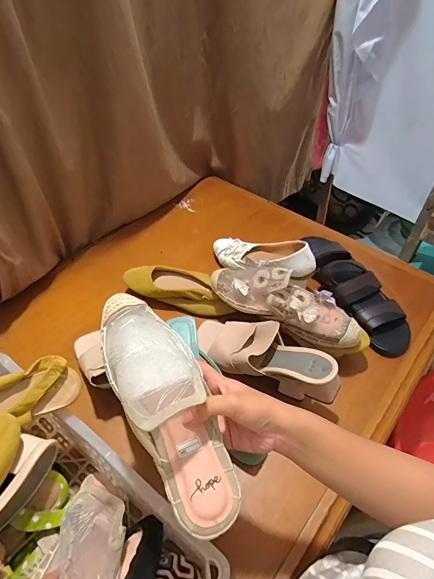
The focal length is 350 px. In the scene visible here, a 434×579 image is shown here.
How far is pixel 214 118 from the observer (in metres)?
0.977

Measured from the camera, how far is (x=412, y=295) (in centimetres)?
83.2

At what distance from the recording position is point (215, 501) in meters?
0.325

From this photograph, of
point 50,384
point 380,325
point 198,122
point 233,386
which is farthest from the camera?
point 198,122

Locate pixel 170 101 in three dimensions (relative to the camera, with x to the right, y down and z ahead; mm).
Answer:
(-116, -473, 891)

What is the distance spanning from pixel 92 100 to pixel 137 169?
19.1cm

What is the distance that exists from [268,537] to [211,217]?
77.0 cm

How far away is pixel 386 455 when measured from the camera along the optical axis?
36.7 cm

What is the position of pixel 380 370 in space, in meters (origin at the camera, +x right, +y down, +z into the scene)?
(0.312, 0.154, 0.673)

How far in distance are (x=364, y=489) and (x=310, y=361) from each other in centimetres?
21.1

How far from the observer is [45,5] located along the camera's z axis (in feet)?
1.823

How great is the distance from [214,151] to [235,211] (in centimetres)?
19.9

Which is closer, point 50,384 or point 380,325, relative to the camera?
point 50,384

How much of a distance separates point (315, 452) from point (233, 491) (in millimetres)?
89

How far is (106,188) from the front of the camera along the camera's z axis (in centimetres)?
84.0

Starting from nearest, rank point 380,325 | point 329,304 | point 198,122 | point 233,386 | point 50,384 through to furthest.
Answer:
1. point 233,386
2. point 50,384
3. point 329,304
4. point 380,325
5. point 198,122

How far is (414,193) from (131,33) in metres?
0.968

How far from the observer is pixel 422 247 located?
1.076 metres

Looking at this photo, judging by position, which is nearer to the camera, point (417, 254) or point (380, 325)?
point (380, 325)

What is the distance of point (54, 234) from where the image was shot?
2.621 feet

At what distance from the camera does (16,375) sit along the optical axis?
1.456 ft

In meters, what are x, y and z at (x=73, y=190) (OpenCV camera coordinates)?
(-0.319, -0.219, 0.785)

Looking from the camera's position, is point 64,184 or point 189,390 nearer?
point 189,390
